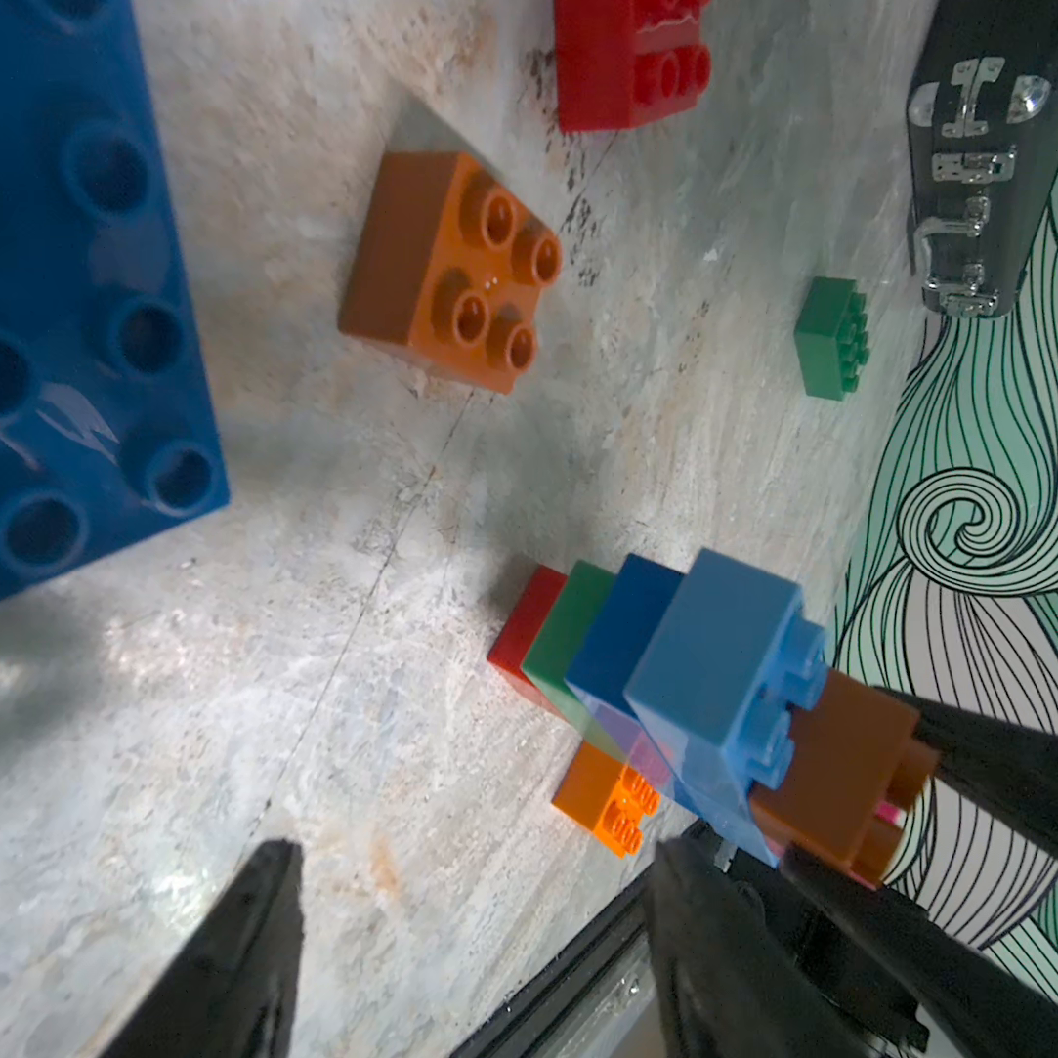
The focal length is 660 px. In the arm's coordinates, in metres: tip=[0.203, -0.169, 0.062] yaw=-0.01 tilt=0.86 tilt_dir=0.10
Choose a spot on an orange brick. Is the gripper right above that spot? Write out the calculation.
Orange brick: at (458, 265)
Spot straight below the gripper: (255, 688)
Gap right in the image ~ 0.037 m
Gap up in the image ~ 0.073 m
Image right, in the arm's axes = (cos(yaw), sin(yaw)) = (cos(-0.01), sin(-0.01)) = (1.000, -0.010)
Image up, in the arm's axes = (-sin(yaw), cos(yaw)) = (0.010, 1.000)
Move = gap right * image right + gap up * image up = 0.037 * (1.000, -0.010) + 0.073 * (0.010, 1.000) = (0.038, 0.073) m
Goal = tip + move = (0.203, -0.169) + (0.038, 0.073) = (0.241, -0.096) m
Distance to move = sqrt(0.038**2 + 0.073**2) = 0.082 m
Lined up (within 0.02 m)? 0.082 >= 0.02, so no
